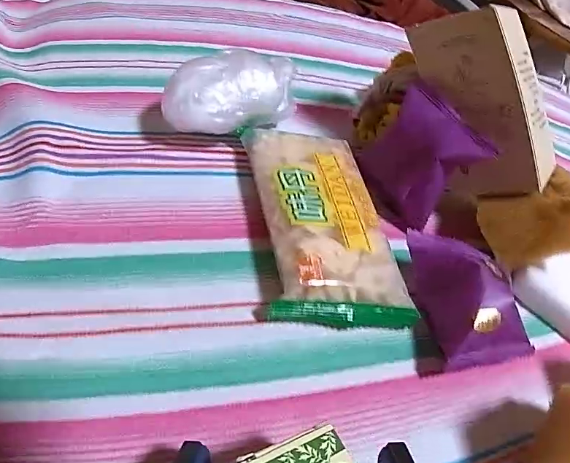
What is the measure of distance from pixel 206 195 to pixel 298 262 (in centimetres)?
5.9

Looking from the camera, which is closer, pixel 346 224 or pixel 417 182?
pixel 346 224

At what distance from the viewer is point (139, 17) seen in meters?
0.302

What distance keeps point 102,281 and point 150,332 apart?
0.090 ft

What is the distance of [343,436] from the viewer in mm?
140

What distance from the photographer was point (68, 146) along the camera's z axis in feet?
0.618

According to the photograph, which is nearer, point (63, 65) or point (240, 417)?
point (240, 417)

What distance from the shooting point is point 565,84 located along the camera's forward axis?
936mm

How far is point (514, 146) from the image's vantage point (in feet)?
0.656

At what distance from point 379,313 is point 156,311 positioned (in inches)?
3.29

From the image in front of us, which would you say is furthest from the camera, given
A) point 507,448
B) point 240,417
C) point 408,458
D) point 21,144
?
point 21,144

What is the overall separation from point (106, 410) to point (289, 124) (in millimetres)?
183

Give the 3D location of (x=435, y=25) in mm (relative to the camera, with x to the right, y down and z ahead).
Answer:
(72, -107, 200)

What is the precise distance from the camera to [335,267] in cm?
16.6

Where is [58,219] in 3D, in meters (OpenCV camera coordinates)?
(-0.089, -0.008, 0.163)

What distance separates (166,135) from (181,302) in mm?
97

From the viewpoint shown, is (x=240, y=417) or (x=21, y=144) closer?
(x=240, y=417)

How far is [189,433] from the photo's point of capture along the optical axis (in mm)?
126

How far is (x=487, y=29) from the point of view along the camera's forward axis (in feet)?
0.602

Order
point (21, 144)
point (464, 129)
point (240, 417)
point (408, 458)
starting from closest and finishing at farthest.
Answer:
point (408, 458) → point (240, 417) → point (21, 144) → point (464, 129)

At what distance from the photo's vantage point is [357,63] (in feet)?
1.116

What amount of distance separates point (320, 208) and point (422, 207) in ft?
0.197

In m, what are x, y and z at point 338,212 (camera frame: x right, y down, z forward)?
(0.022, -0.008, 0.183)
